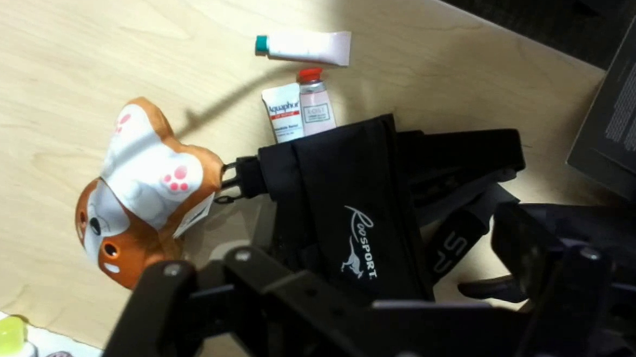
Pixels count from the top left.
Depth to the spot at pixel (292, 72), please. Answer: 302 mm or so.
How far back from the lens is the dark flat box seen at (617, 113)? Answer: Estimated at 294 mm.
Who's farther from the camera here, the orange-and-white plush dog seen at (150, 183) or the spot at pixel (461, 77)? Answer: The spot at pixel (461, 77) lies farther out.
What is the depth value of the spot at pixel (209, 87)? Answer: The spot at pixel (209, 87) sits about 308 mm away.
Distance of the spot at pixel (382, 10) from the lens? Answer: Close to 290 mm.
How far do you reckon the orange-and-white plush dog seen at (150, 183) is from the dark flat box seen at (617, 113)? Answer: Approximately 336 mm.
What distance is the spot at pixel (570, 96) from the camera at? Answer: Close to 301 mm.
